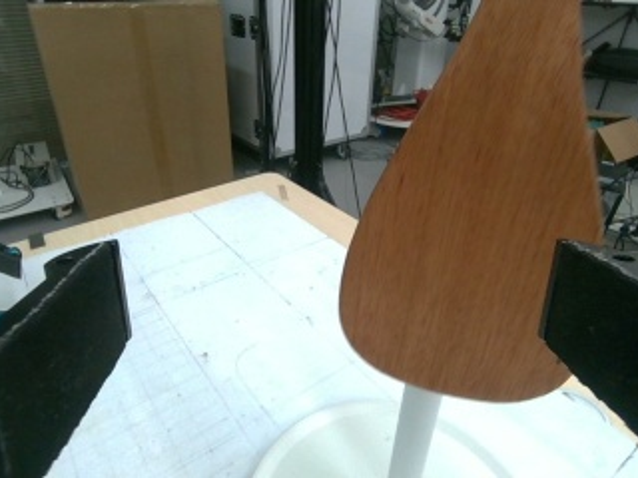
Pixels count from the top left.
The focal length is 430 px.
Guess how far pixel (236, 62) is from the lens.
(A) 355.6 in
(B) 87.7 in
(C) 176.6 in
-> B
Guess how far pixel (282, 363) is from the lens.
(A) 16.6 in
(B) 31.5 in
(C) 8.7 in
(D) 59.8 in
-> A
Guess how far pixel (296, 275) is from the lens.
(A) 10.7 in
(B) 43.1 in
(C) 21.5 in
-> C
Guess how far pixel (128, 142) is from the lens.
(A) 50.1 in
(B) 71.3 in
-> B
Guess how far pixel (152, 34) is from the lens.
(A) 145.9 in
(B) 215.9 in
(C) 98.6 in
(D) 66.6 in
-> D
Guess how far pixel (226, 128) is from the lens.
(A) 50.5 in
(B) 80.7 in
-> B
